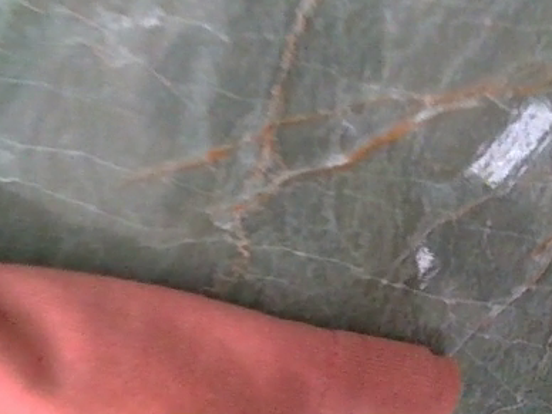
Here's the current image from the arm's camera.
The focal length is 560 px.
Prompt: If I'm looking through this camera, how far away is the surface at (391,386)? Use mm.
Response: 112 millimeters

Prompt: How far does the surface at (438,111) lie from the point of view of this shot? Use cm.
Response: 10.0 centimeters

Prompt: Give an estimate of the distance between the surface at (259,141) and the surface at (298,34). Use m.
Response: 0.020 meters

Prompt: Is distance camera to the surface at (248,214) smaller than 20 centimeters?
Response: yes

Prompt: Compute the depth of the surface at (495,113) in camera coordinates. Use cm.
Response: 10.0 centimeters

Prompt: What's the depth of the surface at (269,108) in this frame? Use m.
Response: 0.101 meters

